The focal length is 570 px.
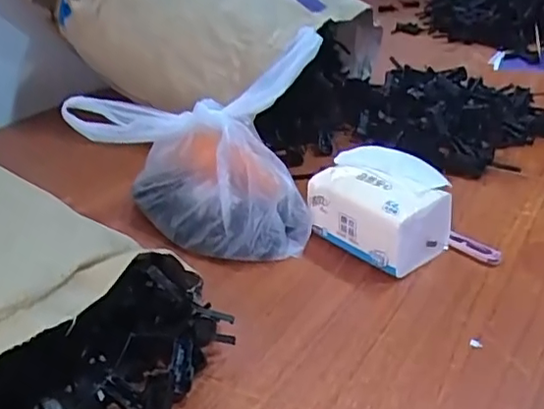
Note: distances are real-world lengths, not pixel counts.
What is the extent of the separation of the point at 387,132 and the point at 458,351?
1.359 feet

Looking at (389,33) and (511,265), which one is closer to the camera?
(511,265)

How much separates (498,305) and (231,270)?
265mm

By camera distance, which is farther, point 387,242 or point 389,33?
point 389,33

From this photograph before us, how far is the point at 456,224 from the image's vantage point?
0.666 m

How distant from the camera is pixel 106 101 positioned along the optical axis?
0.631 m

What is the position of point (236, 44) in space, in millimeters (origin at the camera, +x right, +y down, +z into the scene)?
(-50, -222, 798)

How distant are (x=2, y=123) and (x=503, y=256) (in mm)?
858

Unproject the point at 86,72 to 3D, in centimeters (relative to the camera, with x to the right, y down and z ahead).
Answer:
(-31.3, -22.3, 97.0)

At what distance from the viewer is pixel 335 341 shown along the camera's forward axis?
0.514 metres

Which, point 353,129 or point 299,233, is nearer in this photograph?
point 299,233

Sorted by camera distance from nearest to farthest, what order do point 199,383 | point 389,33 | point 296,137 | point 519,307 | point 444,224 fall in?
point 199,383 → point 519,307 → point 444,224 → point 296,137 → point 389,33

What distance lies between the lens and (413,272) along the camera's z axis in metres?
0.577

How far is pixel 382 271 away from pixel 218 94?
0.358 meters

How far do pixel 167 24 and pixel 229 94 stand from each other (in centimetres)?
13.4

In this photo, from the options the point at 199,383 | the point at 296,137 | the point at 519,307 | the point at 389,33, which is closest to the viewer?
the point at 199,383

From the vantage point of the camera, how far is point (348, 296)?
1.841 ft

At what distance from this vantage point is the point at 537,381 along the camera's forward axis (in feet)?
1.512

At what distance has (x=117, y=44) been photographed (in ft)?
2.733

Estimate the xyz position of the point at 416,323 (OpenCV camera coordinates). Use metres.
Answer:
(0.132, 0.109, 0.523)

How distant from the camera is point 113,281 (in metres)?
0.469

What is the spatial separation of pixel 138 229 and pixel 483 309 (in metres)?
0.393

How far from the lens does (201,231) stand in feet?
2.068
